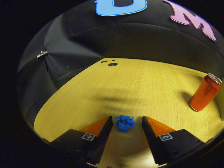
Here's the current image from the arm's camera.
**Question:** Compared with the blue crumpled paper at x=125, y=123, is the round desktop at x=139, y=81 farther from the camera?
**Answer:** yes

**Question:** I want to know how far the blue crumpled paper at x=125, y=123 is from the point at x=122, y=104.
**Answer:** 69 millimetres

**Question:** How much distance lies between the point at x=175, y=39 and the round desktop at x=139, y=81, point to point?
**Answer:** 340 millimetres

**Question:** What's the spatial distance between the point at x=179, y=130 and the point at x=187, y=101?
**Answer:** 116 millimetres

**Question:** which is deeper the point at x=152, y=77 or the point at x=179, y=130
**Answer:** the point at x=152, y=77

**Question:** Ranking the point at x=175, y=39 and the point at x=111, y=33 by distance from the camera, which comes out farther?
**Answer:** the point at x=111, y=33

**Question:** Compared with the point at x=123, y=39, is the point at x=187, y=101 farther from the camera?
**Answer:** no

